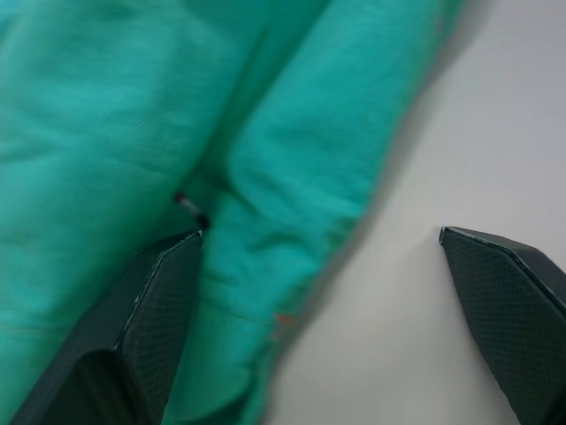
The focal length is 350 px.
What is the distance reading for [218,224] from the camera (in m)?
0.094

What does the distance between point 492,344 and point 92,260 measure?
0.090 metres

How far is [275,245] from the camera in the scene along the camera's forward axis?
0.290ft

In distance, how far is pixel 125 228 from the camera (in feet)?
0.246

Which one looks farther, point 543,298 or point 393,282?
point 393,282

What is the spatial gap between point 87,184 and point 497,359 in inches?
3.76

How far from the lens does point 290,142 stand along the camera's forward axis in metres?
0.086

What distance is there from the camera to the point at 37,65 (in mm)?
71

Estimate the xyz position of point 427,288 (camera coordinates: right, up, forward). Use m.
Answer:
(0.041, -0.022, 0.099)

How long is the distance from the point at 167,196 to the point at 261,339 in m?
0.042

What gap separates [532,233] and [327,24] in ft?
0.265

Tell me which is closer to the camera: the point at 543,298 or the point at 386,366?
the point at 543,298

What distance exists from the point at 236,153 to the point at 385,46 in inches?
1.78

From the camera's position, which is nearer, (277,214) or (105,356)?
(105,356)

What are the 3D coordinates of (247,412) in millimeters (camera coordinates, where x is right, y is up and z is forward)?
(-9, -53, 90)

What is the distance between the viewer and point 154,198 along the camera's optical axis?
3.06 inches

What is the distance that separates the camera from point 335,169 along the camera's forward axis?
87mm

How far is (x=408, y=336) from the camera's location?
0.094 metres

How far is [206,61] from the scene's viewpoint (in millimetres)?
77

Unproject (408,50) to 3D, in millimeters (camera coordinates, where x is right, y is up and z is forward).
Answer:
(31, 40, 85)

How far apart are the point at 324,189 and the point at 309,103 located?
21mm
